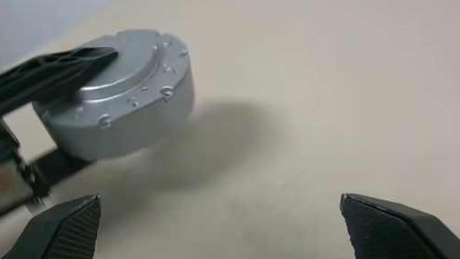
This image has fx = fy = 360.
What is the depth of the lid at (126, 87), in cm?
18.8
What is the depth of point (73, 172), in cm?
20.4
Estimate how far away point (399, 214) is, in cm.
7.7
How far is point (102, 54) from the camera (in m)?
0.18
